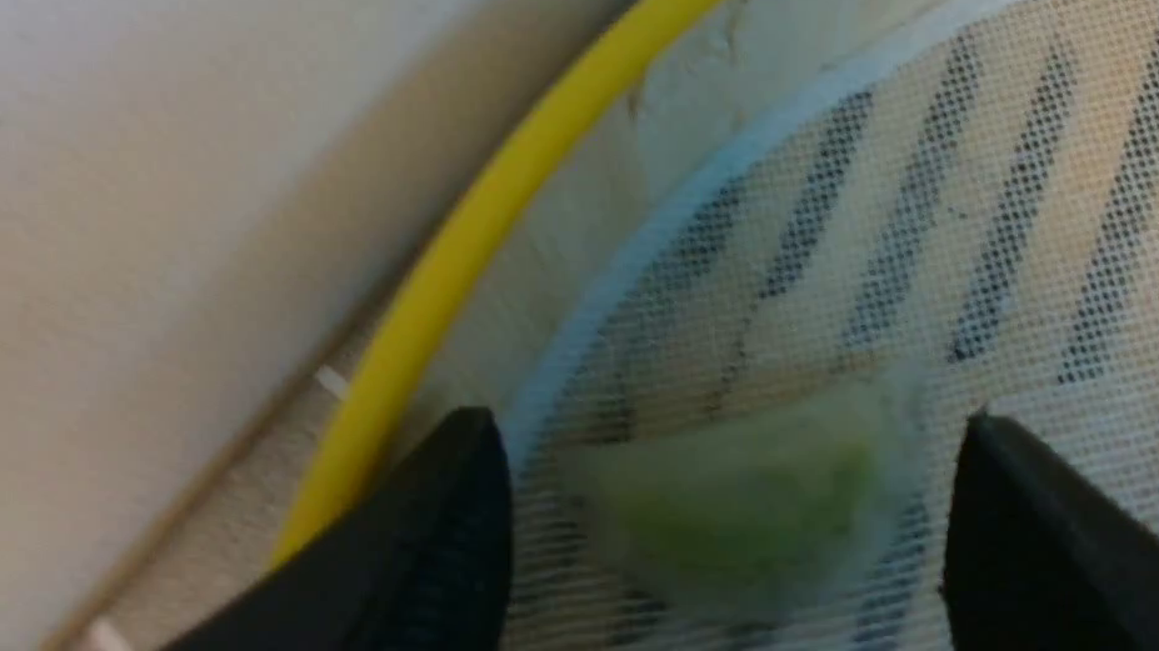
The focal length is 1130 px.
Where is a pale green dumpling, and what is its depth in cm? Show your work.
Pixel: (739, 511)
Edge pixels: (597, 555), (921, 469)
Apparent size = sqrt((921 - 597)^2 + (555 - 469)^2) = 335 px
True size: about 4.3 cm
Depth = focal length * true size / apparent size = 1130 * 4.3 / 335 = 14.5 cm
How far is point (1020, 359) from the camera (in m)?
0.153
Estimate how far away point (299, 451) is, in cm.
18.4
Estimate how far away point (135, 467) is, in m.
0.171
